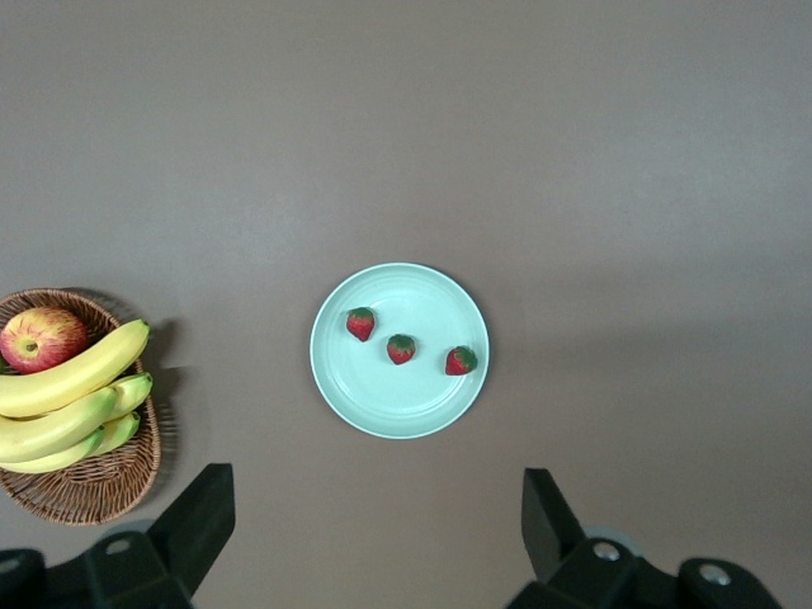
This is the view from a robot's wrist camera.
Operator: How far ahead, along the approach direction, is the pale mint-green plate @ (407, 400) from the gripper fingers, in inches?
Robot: 15.8 inches
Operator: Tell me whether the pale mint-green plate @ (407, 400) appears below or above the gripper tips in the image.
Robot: above
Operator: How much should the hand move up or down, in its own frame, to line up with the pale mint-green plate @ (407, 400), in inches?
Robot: 3.1 inches down
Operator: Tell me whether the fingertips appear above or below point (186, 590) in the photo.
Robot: above
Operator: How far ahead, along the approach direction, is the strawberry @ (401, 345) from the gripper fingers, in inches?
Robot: 14.8 inches
